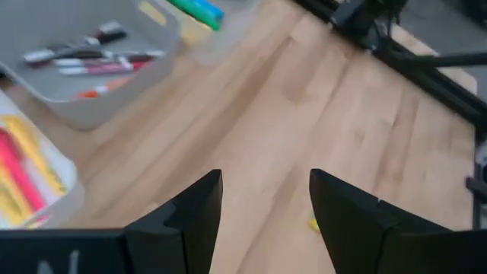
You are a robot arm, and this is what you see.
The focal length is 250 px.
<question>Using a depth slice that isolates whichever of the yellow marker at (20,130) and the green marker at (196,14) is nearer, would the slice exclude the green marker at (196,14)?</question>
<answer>Yes</answer>
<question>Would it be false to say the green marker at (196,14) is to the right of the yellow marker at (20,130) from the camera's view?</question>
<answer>No</answer>
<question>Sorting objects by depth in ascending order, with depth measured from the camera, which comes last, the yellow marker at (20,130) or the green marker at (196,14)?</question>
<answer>The green marker</answer>
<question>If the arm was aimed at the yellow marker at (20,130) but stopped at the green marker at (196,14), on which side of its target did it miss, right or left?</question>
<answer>Right</answer>
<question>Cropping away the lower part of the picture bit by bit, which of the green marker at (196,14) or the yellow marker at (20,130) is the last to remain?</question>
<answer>The green marker</answer>
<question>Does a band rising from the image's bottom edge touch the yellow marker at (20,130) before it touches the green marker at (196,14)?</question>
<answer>Yes</answer>
